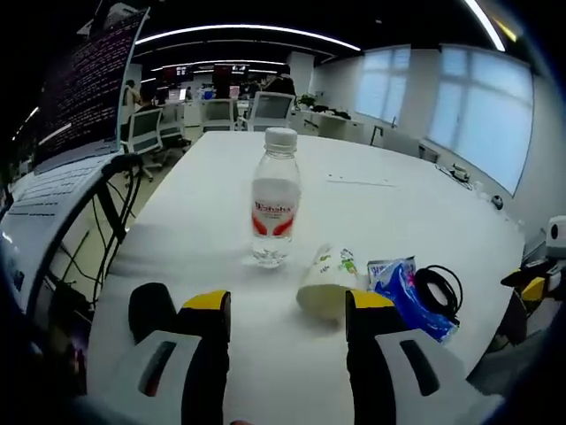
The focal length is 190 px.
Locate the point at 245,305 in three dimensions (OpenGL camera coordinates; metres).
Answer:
(-0.051, -0.111, -0.196)

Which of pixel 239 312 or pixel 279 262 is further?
pixel 279 262

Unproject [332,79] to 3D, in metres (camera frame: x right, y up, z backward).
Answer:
(1.354, 4.085, -4.665)

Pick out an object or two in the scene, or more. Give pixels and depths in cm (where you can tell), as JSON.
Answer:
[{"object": "white table", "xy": [399, 212], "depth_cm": 42.9}, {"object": "large screen", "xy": [84, 83]}, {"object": "cup", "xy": [325, 278], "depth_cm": 17.2}, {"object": "clear water bottle", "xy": [275, 197]}]

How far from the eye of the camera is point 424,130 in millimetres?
2140

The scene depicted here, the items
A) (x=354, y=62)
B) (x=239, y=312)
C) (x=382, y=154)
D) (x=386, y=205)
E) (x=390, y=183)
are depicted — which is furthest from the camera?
(x=354, y=62)

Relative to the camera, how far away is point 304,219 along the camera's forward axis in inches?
13.97

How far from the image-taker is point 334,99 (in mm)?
4651

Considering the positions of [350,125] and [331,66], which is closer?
[350,125]

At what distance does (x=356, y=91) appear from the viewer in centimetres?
370.5

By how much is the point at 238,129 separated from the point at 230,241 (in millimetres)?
2102

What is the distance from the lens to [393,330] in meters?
0.06

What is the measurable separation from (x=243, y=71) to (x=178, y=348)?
3604 millimetres

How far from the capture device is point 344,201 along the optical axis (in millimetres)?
436

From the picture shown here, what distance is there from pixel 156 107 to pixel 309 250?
2.27m

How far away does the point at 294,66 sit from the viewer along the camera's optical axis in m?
4.79

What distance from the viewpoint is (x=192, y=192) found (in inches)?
14.90
